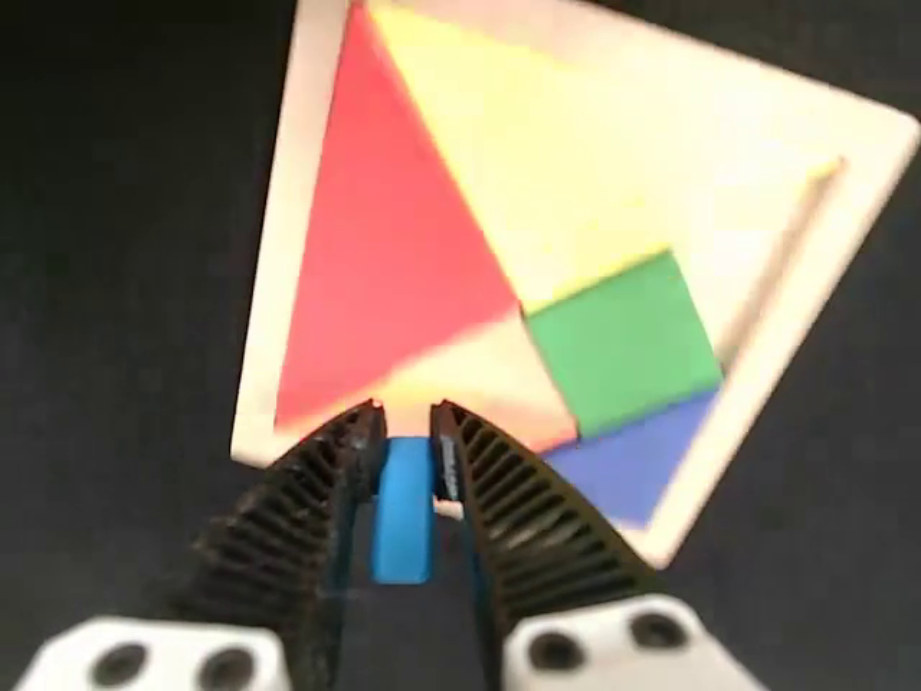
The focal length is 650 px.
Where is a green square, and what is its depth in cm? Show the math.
Location: (625, 349)
Edges: (552, 376), (696, 316)
Size in the image = √((696 − 552)² + (376 − 316)²) = 156 px
Physical size ≈ 3.6 cm
Distance from the camera = focal length × physical size / size in the image = 650 × 3.6 / 156 = 15.0 cm
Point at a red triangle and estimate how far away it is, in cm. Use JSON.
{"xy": [400, 272], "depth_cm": 14.7}
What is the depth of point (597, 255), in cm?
14.7
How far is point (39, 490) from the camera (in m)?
0.191
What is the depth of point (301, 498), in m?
0.099
